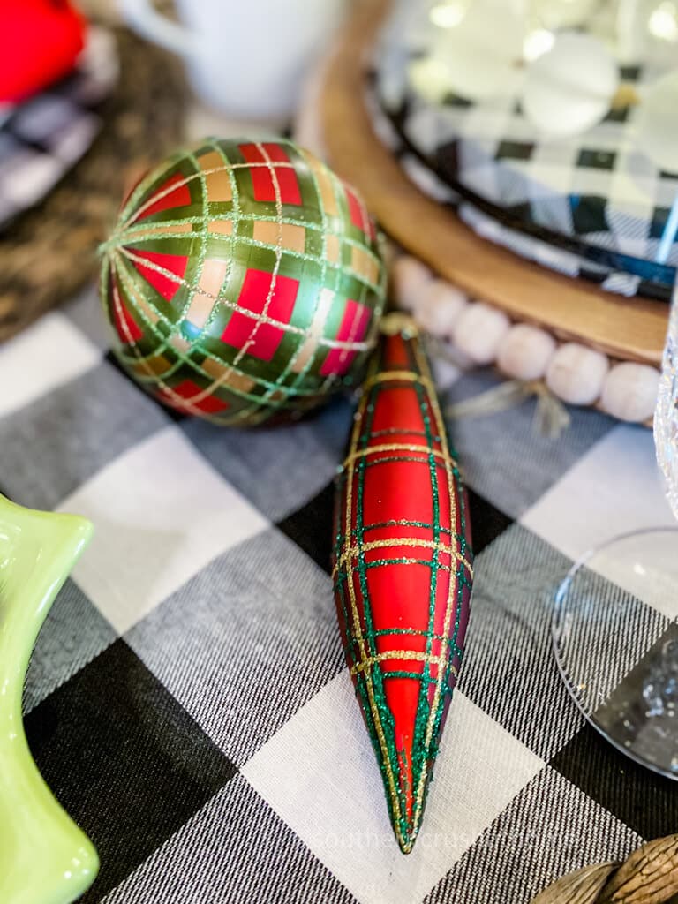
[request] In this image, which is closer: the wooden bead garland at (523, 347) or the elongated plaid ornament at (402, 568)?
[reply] the elongated plaid ornament
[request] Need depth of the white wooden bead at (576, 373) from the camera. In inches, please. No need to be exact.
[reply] It's about 15 inches away.
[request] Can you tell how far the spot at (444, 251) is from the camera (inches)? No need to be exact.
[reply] The depth is 16 inches.
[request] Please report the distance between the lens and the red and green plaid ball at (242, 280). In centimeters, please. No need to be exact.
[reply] The camera is 34 centimeters from the red and green plaid ball at (242, 280).
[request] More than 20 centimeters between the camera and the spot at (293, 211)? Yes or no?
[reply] yes
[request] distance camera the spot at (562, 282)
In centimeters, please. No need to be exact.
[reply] Roughly 39 centimeters.
